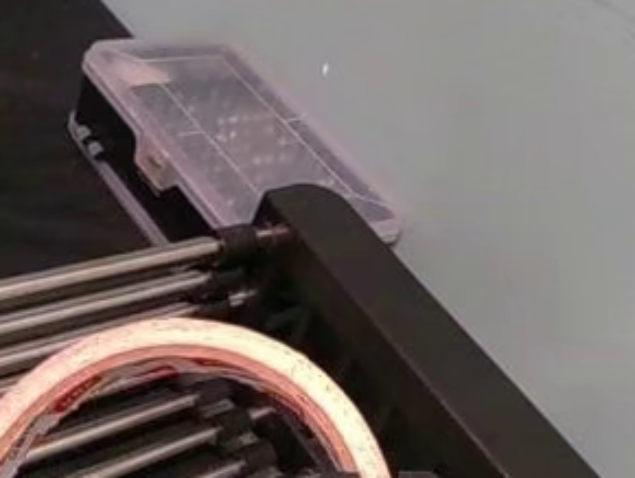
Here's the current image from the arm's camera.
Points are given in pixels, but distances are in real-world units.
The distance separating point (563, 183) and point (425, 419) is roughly 124 mm.
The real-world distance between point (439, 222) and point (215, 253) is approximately 131 mm.
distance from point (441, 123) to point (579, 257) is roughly 87 mm
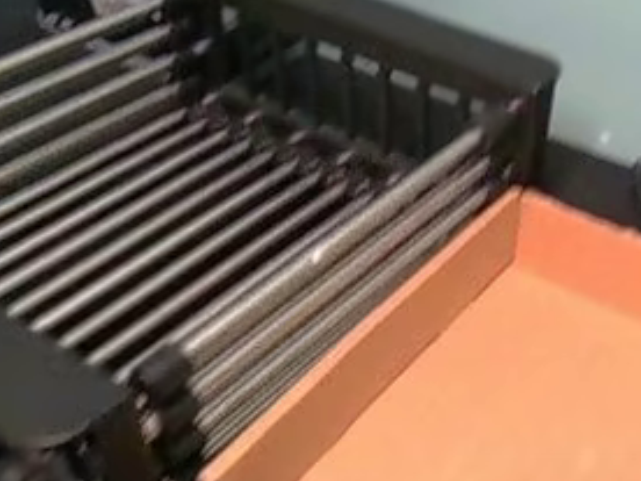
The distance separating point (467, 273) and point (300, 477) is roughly 116 mm.
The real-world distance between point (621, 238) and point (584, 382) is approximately 65 mm.
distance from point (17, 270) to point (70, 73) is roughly 100 mm
